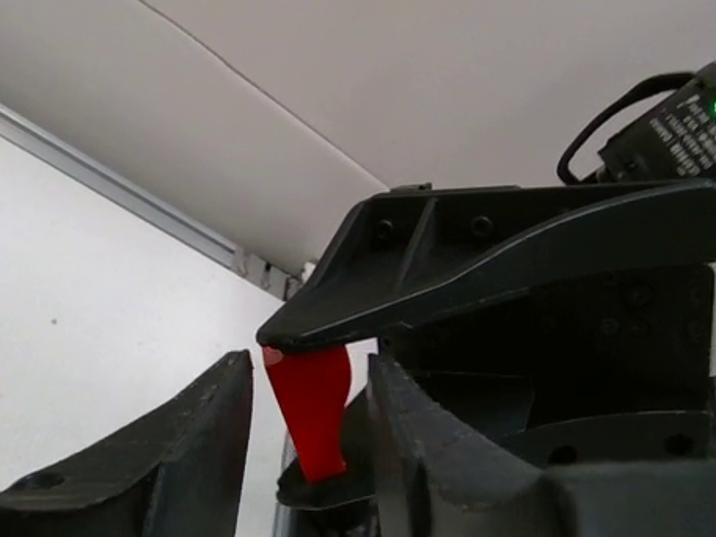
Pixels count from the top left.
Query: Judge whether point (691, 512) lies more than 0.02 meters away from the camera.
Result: Yes.
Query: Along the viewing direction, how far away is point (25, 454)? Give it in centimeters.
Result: 39.2 centimeters.
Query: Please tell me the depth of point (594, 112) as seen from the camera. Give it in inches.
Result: 25.0 inches.
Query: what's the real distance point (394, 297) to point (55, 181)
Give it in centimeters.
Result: 51.2 centimeters.
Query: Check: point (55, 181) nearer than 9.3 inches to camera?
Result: No.
